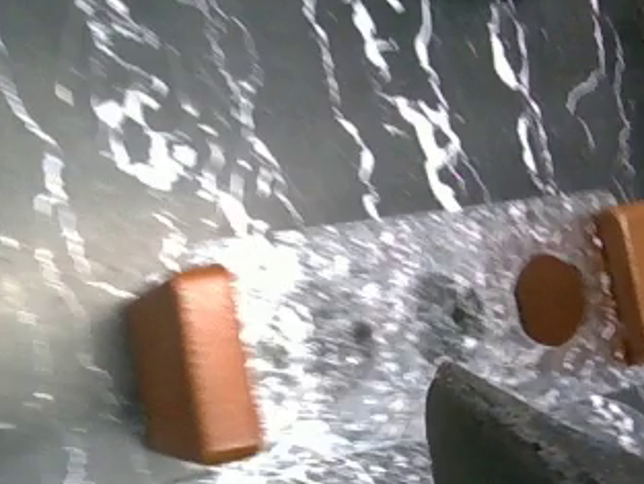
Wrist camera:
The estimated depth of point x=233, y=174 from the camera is 33.4 cm.
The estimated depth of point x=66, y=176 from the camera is 30.3 cm.
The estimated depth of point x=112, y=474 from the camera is 29.0 cm.
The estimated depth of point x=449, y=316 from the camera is 35.8 cm.
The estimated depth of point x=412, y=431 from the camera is 34.6 cm.
